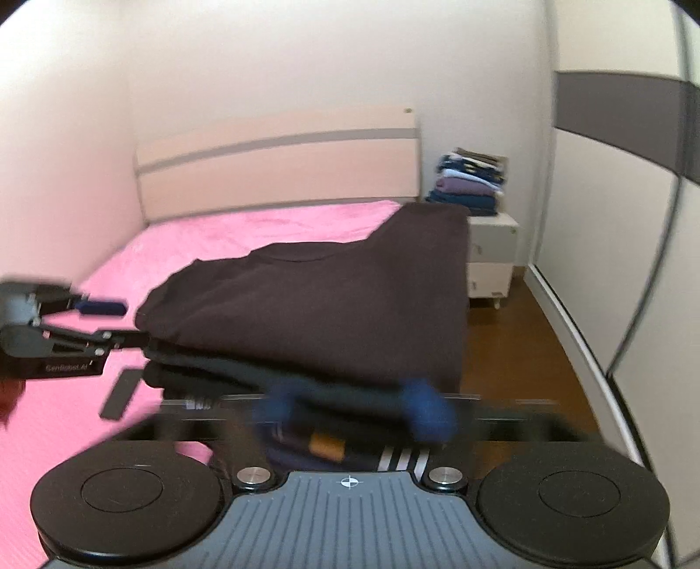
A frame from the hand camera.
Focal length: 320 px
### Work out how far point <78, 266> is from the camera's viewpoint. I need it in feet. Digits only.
3.8

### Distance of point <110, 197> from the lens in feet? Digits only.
4.3

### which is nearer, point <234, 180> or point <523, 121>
point <523, 121>

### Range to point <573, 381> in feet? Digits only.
3.5

